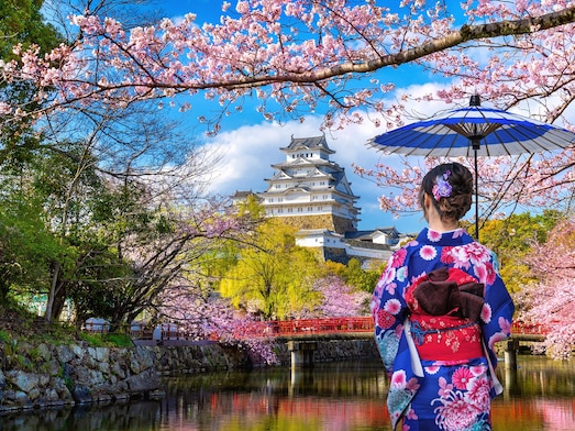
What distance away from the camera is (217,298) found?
26.1 m

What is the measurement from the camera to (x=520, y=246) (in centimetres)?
2599

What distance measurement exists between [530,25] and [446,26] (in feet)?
9.96

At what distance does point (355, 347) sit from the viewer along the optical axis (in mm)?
31897

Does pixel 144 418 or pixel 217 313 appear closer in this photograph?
pixel 144 418

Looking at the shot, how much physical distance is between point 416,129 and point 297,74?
89cm

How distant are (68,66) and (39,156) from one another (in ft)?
21.6

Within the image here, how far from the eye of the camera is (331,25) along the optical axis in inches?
232

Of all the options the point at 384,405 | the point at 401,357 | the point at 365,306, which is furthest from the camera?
the point at 365,306

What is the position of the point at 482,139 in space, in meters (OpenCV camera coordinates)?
(1.34, -0.52, 4.84)

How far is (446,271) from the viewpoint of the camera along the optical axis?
290 cm

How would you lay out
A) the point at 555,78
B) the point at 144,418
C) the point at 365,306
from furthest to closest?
the point at 365,306 → the point at 144,418 → the point at 555,78

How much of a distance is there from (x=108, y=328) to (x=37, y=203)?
363 cm

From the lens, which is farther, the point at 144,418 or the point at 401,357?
the point at 144,418

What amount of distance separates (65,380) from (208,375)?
8689mm

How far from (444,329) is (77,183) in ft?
35.3

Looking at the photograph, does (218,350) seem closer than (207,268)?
No

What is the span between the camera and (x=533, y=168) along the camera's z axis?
6533mm

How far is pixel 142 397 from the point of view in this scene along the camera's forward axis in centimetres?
1257

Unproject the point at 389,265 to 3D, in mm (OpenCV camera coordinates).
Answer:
(431, 211, 2983)

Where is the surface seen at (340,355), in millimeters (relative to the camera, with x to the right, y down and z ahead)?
(2291, 6080, 30758)

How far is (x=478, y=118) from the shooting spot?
4166 mm

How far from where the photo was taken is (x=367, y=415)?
10213mm
